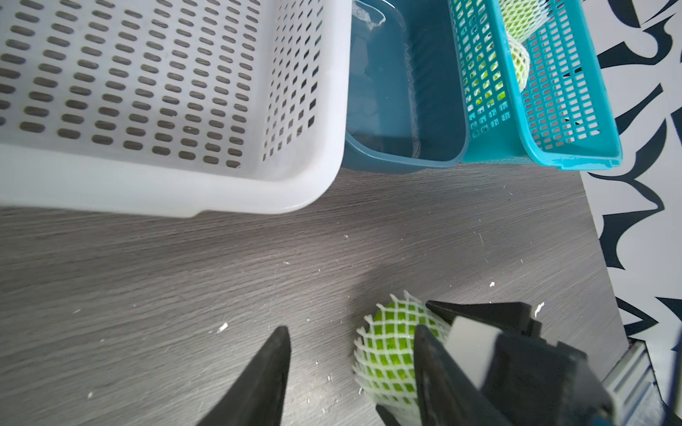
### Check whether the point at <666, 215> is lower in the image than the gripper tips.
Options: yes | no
no

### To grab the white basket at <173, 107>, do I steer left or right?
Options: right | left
left

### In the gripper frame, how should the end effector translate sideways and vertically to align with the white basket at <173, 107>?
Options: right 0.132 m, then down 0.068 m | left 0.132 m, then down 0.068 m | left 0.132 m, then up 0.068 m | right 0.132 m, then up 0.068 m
left 0.132 m, then up 0.068 m

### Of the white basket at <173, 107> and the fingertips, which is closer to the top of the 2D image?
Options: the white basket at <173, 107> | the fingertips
the white basket at <173, 107>

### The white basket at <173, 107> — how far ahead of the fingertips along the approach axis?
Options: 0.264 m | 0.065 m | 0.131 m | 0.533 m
0.131 m

